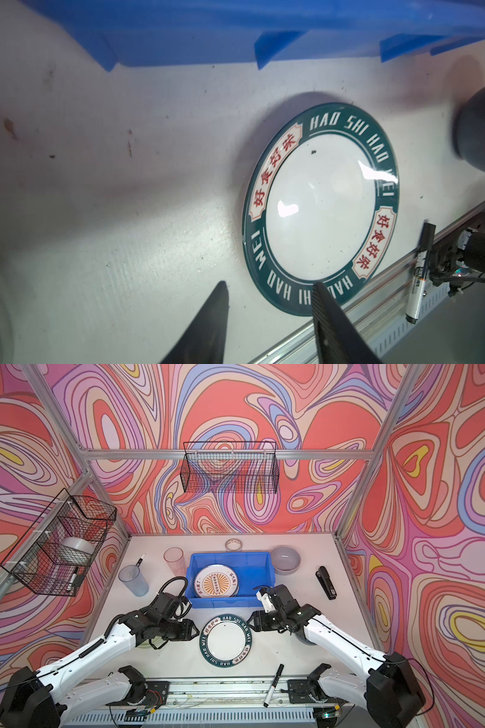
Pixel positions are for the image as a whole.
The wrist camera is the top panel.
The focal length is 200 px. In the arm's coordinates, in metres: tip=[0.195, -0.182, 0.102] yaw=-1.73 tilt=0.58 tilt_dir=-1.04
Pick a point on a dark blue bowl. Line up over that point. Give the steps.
Dark blue bowl: at (479, 129)
Going straight down, the gripper lands at: (219, 230)
Error right in the image: about 0.367 m
Error up in the image: about 0.095 m
Image right, in the arm's axes = (cos(yaw), sin(yaw)) = (cos(-1.73), sin(-1.73)) = (-0.159, -0.987)
Image up, in the arm's axes = (-sin(yaw), cos(yaw)) = (0.987, -0.159)
Move = error right * image right + error up * image up = 0.367 * (-0.159, -0.987) + 0.095 * (0.987, -0.159) = (0.035, -0.377) m
New position = tip + move = (0.195, -0.182) + (0.035, -0.377) = (0.230, -0.559) m
Length of the move = sqrt(0.035^2 + (-0.377)^2) = 0.379 m
Lined up to begin with (within 0.02 m)? 0.379 >= 0.02, so no
